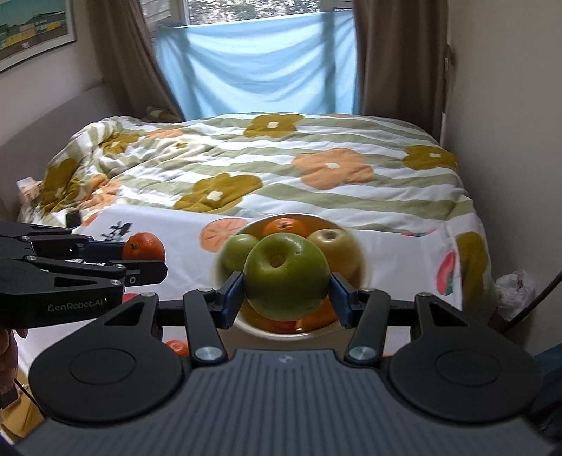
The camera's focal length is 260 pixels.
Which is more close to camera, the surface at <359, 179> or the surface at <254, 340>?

The surface at <254, 340>, by the look of it.

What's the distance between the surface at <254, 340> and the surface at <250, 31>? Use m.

Looks like 1.62 m.

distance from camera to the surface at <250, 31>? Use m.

About 1.29 m.

